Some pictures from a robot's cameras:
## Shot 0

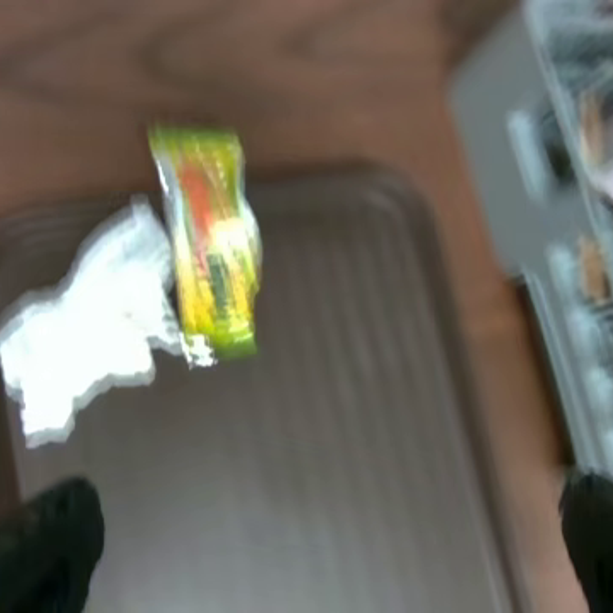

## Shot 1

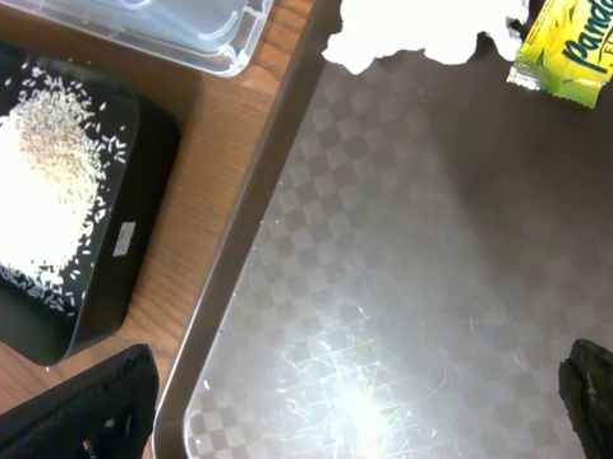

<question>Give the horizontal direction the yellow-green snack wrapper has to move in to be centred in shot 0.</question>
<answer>right</answer>
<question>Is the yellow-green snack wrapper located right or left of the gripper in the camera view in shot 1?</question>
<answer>right</answer>
